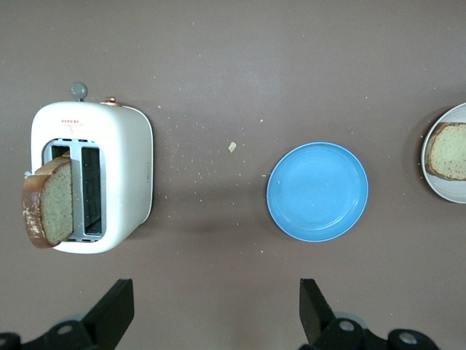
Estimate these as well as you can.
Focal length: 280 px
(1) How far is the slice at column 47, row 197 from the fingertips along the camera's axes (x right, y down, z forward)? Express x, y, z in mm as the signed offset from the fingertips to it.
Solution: (-220, -39, 179)
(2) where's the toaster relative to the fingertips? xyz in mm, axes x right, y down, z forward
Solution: (-166, -117, 223)
